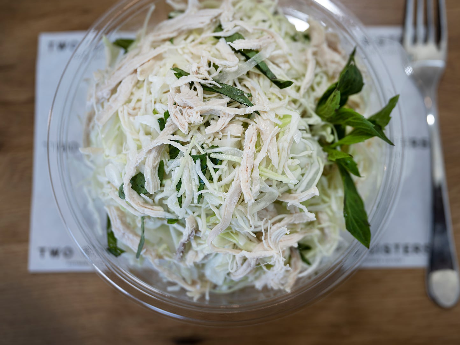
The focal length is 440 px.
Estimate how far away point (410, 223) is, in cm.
26.0
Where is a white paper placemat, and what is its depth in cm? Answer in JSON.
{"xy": [381, 251], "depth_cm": 25.8}
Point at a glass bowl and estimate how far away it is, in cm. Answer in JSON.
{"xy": [94, 214], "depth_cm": 22.3}
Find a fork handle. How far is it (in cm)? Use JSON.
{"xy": [441, 224], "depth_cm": 25.6}
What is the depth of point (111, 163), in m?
0.20
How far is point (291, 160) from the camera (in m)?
0.18
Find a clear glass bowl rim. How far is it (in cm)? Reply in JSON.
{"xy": [274, 301], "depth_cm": 21.9}
